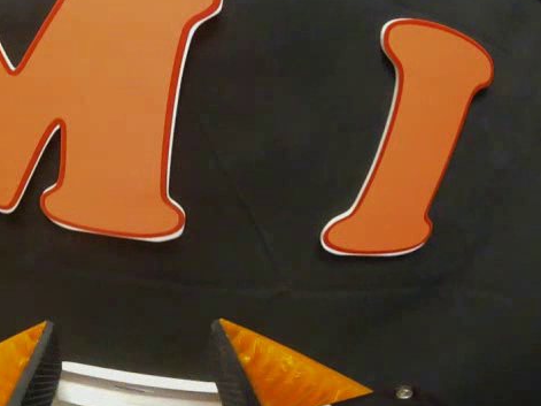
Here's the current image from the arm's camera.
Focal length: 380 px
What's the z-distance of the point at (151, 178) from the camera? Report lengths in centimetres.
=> ~33 centimetres
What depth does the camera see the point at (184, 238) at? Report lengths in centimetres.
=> ~38 centimetres
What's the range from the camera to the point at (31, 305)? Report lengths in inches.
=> ~16 inches
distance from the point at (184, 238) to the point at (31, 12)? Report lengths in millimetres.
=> ~291 millimetres
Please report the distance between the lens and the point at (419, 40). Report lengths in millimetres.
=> ~317 millimetres
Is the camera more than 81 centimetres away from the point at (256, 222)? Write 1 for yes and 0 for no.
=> 0
